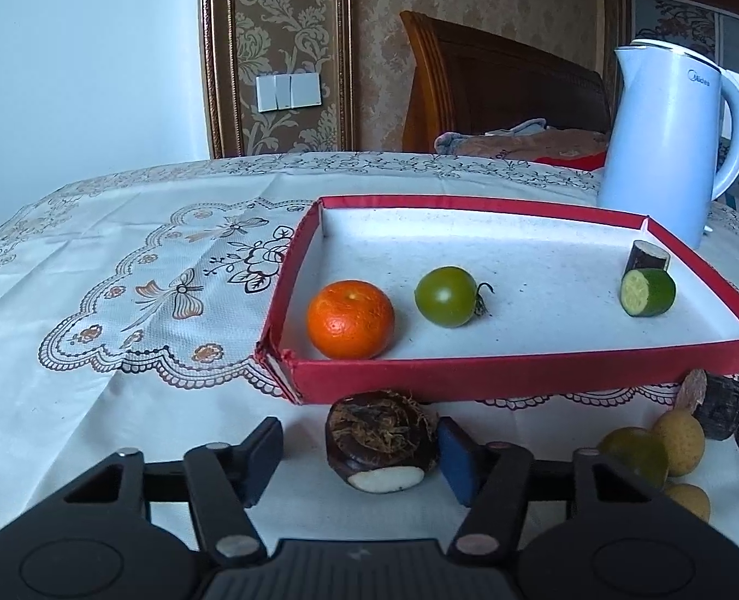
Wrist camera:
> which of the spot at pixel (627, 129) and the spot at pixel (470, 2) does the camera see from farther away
spot at pixel (470, 2)
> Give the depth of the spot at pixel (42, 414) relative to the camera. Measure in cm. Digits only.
16.5
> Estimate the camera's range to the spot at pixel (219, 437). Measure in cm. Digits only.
16.6
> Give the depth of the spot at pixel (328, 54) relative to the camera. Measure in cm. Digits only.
94.0
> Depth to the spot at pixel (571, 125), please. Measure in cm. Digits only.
178.5
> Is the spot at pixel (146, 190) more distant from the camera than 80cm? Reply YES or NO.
NO
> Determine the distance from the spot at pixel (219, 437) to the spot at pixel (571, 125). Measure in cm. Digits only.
218.5
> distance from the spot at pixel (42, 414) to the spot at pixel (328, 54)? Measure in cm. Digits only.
105.6
